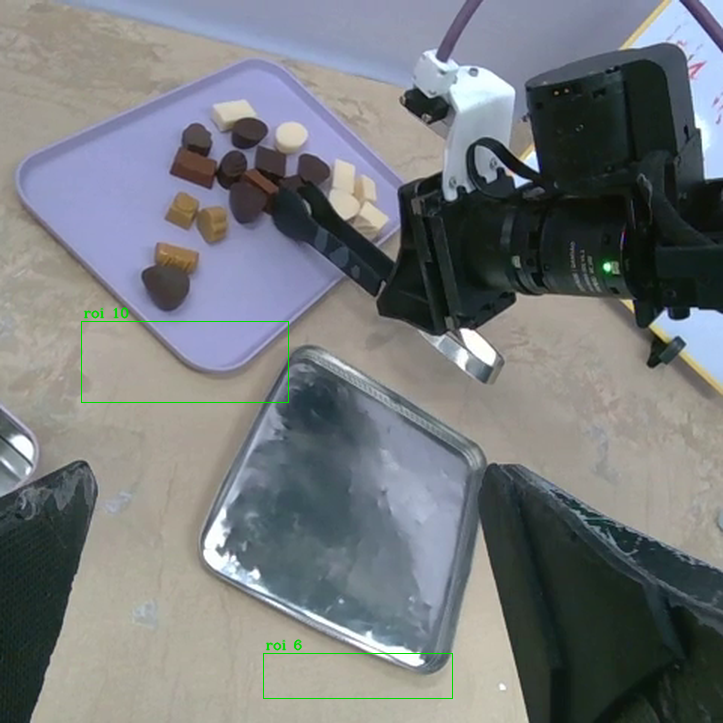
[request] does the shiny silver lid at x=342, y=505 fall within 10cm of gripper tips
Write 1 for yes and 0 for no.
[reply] 0
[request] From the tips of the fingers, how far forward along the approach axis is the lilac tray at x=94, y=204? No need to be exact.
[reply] 34cm
